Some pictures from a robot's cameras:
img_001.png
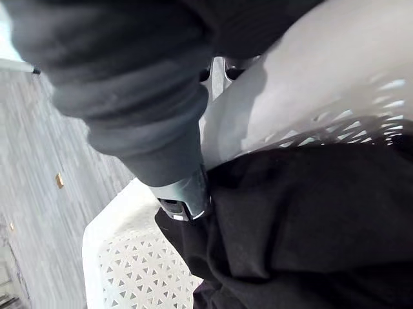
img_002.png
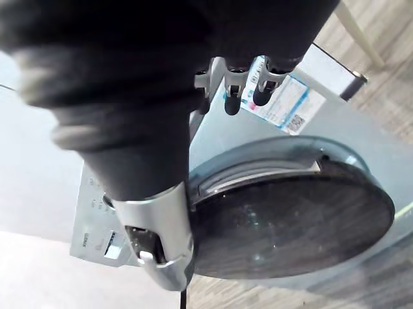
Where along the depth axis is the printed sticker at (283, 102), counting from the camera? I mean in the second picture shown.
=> Its depth is about 8.7 inches.
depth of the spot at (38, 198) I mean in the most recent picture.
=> About 40.5 inches.
